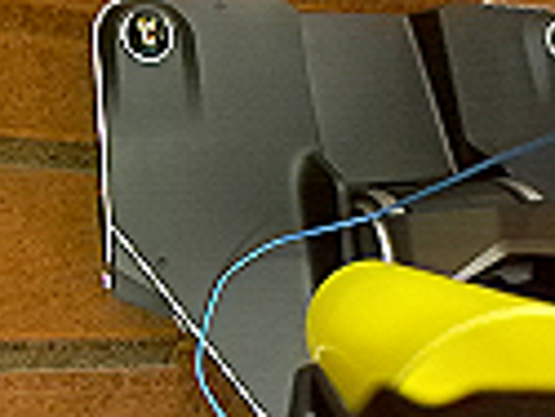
Estimate how far from the lens the spot at (113,388) is.
=> The z-distance from the camera to the spot at (113,388) is 64.7 cm.
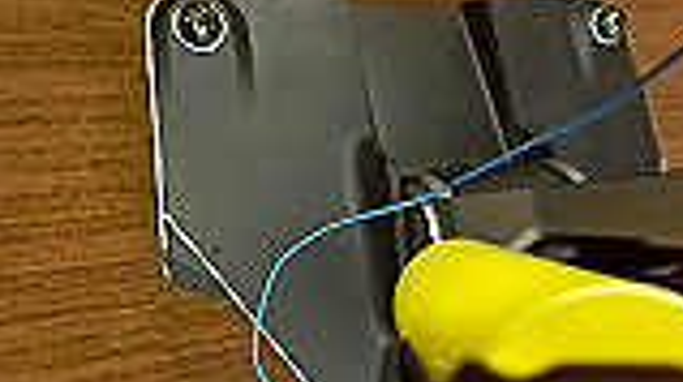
Estimate how far from the lens the spot at (221,178) is.
=> The z-distance from the camera to the spot at (221,178) is 38.9 cm.
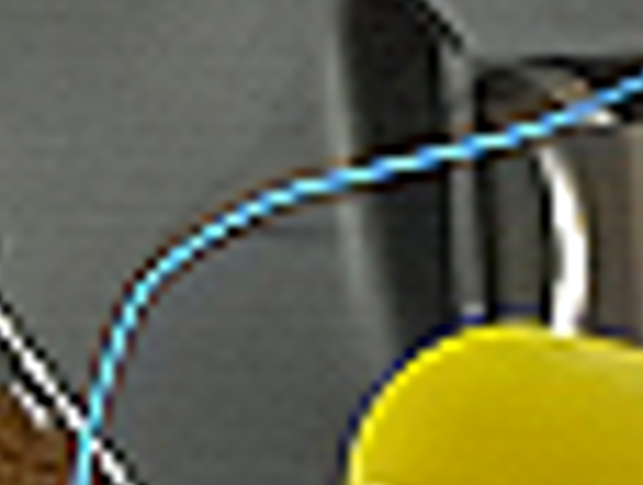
Estimate how far from the lens the spot at (637,197) is.
=> The z-distance from the camera to the spot at (637,197) is 33.1 cm.
